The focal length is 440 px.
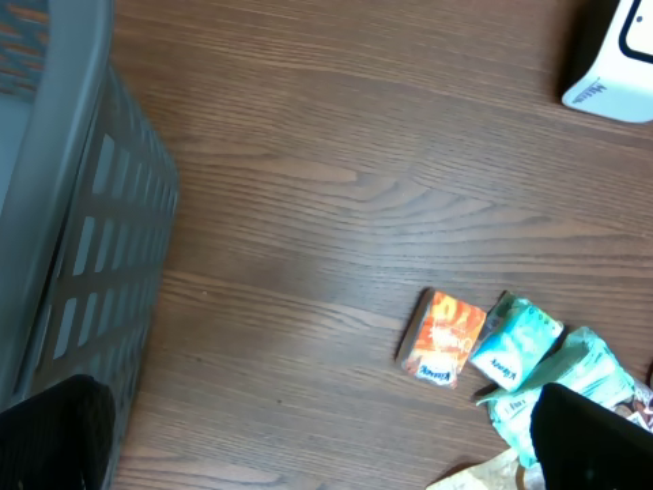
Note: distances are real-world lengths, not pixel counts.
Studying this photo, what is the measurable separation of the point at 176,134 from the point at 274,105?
0.093m

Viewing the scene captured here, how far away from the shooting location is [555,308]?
0.416 metres

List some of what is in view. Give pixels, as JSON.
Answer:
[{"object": "grey slatted plastic basket", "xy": [4, 204]}]

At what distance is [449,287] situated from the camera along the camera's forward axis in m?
0.410

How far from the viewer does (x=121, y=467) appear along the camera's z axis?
39.2 centimetres

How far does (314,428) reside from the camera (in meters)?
0.402

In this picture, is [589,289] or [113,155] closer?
[113,155]

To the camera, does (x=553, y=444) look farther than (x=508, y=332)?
No

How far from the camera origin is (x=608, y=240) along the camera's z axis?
0.419 m

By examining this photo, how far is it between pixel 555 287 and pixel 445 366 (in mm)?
136

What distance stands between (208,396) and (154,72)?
299 millimetres

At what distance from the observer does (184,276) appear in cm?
39.8

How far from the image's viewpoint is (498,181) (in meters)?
0.415

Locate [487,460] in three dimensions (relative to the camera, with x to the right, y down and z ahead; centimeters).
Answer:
(14.9, 20.0, 41.0)

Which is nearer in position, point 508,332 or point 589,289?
point 508,332

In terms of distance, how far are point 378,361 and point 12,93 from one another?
15.15 inches

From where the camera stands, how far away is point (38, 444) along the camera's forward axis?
0.074 meters

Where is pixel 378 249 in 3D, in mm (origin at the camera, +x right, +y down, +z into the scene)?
(48, 4, 408)
